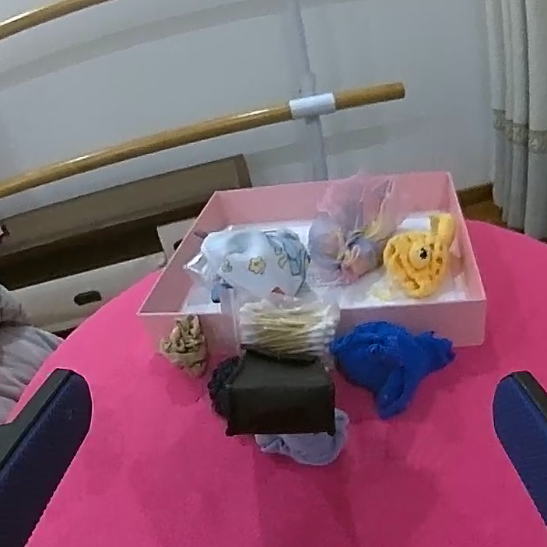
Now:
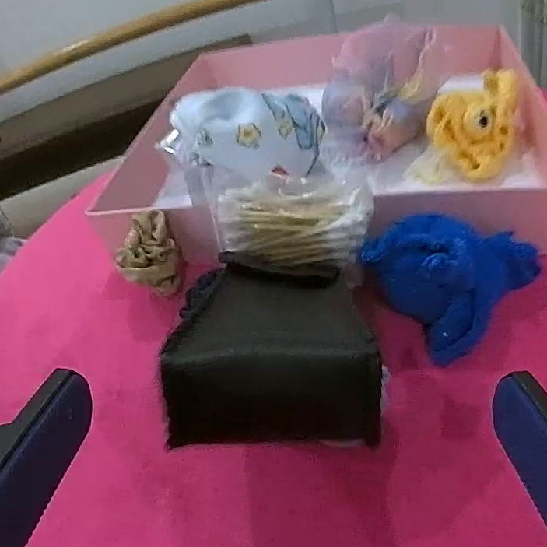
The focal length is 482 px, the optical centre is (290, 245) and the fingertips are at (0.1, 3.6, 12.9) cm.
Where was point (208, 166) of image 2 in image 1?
[229, 287]
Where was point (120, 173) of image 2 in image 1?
[159, 285]
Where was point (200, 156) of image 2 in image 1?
[222, 278]
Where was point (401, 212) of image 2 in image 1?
[358, 321]
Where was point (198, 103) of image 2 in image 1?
[221, 240]
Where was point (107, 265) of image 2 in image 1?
[151, 351]
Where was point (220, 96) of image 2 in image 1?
[237, 235]
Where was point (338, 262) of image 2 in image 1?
[316, 352]
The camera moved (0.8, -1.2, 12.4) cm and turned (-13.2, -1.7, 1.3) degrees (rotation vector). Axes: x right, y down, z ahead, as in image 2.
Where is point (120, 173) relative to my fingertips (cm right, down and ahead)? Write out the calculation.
Same point in image 1: (159, 285)
Lens distortion: too large to triangulate
Depth ≈ 32.1 cm
Right of the camera ≈ -12.0 cm
Down from the camera ≈ -5.0 cm
Offset = (right, down, depth) − fingertips = (-12.0, -5.0, 32.1) − (0.1, 3.6, 12.9) = (-12.1, -8.6, 19.2) cm
Would the fingertips close on that exact spot? no
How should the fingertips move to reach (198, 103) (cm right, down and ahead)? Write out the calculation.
Same point in image 1: (221, 240)
Lens distortion: too large to triangulate
Depth ≈ 28.4 cm
Right of the camera ≈ -5.7 cm
Down from the camera ≈ -8.7 cm
Offset = (right, down, depth) − fingertips = (-5.7, -8.7, 28.4) − (0.1, 3.6, 12.9) = (-5.8, -12.3, 15.5) cm
Would the fingertips close on that exact spot? no
